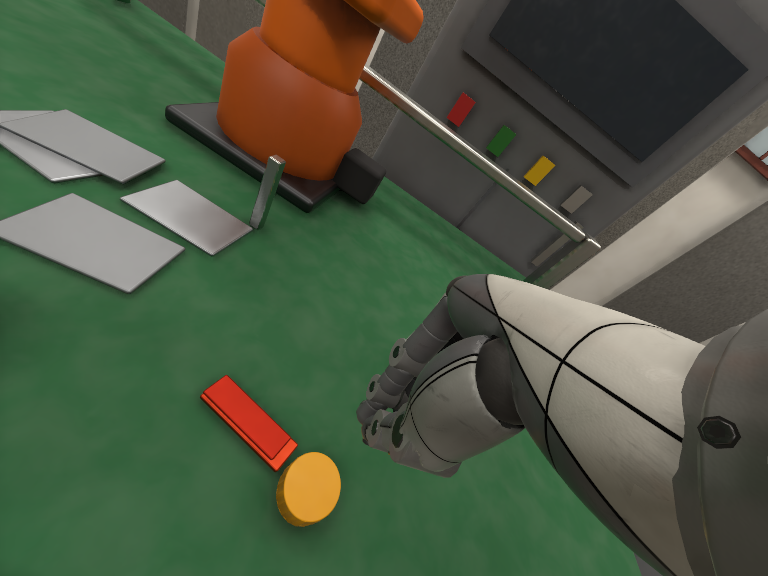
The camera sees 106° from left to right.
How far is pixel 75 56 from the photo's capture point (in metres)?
0.51

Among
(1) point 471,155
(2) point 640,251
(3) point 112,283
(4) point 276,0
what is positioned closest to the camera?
(3) point 112,283

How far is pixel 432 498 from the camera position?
325 mm

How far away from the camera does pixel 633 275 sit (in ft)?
10.38

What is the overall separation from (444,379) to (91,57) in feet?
2.73

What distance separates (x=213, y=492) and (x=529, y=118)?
1.14m

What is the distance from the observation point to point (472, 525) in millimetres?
329

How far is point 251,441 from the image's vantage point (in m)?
0.27

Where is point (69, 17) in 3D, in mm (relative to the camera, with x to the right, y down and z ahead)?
(-621, -534, 575)

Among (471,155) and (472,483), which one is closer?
(472,483)

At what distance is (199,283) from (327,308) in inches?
6.42

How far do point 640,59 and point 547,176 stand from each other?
0.34 meters

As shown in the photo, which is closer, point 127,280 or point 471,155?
point 127,280

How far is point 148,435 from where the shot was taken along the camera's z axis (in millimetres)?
238

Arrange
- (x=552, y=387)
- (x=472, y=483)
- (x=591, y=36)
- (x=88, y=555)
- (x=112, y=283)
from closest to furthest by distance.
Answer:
(x=552, y=387) < (x=88, y=555) < (x=112, y=283) < (x=472, y=483) < (x=591, y=36)

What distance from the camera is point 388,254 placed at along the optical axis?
617 mm

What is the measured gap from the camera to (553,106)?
867mm

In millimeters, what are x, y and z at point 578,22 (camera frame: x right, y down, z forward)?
(503, -687, 754)

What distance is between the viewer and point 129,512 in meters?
0.21

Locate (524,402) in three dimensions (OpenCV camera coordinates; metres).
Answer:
(0.032, 0.026, 0.067)

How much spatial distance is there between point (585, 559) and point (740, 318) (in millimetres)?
4340

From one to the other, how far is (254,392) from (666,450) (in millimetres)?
323
